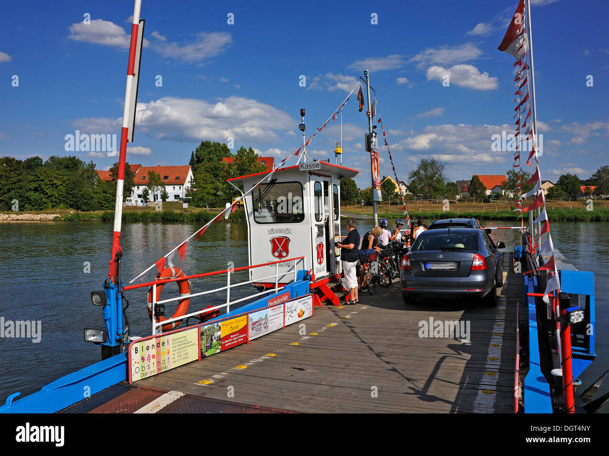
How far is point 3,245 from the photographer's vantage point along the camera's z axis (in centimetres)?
3268

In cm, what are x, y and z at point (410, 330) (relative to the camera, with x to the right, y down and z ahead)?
(180, 176, 773)

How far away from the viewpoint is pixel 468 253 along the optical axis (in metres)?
8.63

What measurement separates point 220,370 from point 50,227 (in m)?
54.8

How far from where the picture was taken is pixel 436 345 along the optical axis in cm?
678

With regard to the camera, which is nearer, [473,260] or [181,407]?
[181,407]

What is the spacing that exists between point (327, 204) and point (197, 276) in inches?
193

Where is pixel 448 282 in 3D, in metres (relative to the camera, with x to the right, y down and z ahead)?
(2.72, 1.03, 8.57)

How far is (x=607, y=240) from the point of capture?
32.4 m

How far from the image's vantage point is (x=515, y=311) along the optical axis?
8.80m

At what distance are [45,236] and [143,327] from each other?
1330 inches

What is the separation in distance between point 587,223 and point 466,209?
61.9 ft

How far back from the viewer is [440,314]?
8.88m

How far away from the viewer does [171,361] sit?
18.8 feet

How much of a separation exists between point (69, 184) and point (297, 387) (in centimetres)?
8571

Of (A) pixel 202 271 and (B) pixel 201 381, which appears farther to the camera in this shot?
(A) pixel 202 271

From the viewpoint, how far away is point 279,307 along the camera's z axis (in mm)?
8014

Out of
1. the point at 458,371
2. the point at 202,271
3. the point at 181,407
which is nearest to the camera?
the point at 181,407

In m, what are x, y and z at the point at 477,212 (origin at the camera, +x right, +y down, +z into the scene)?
(22.76, -1.98, 59.51)

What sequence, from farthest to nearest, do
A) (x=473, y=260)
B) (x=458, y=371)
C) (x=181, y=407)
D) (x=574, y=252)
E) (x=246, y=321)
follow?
(x=574, y=252) > (x=473, y=260) > (x=246, y=321) > (x=458, y=371) > (x=181, y=407)

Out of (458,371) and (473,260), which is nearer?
(458,371)

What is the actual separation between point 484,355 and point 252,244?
234 inches

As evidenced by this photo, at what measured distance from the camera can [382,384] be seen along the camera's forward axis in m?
5.24
